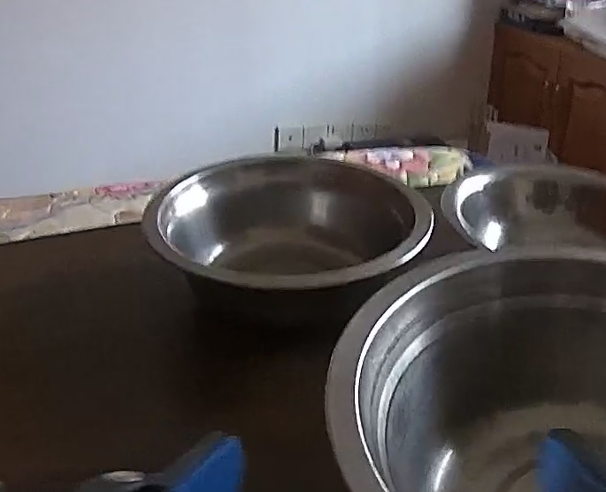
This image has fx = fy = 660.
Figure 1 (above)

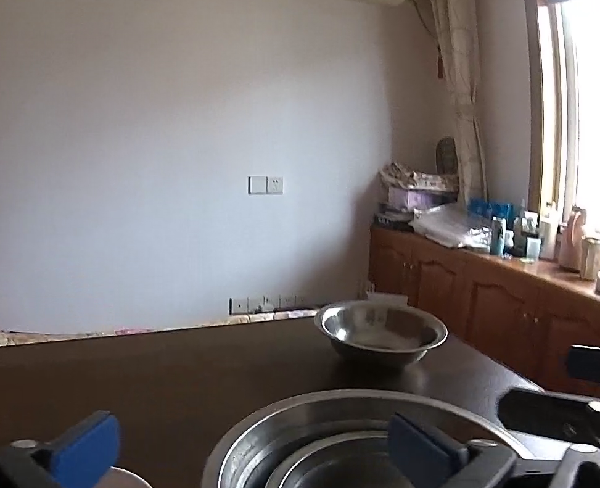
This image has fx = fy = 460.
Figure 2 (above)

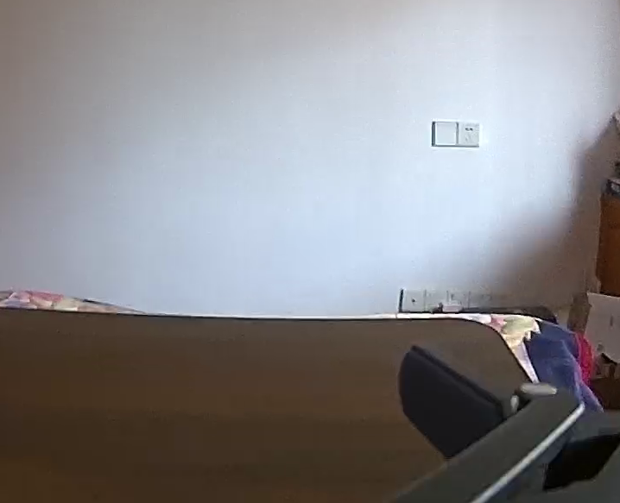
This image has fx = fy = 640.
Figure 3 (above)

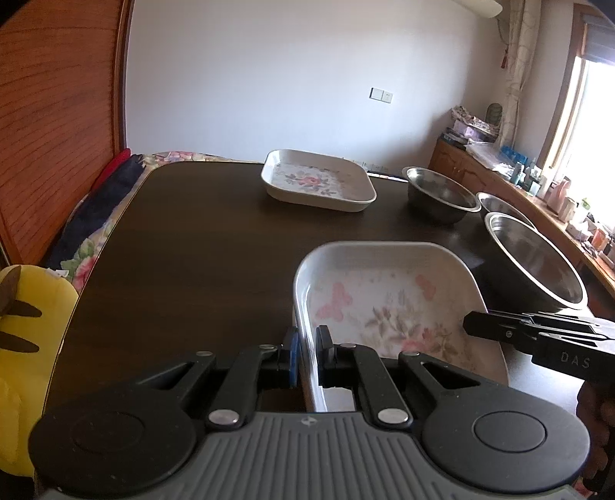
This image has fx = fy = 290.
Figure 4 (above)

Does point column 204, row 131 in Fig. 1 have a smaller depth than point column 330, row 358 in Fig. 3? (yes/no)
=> no
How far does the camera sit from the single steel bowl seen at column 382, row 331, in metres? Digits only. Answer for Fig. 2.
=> 0.46
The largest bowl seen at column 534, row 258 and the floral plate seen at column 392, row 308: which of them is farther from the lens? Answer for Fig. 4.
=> largest bowl
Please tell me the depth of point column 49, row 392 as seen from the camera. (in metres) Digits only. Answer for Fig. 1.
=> 0.24
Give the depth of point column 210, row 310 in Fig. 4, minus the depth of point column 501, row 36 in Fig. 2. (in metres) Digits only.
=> -1.62
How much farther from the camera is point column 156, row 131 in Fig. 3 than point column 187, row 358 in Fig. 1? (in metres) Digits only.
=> 1.84
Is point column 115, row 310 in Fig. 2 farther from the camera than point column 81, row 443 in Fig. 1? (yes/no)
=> yes
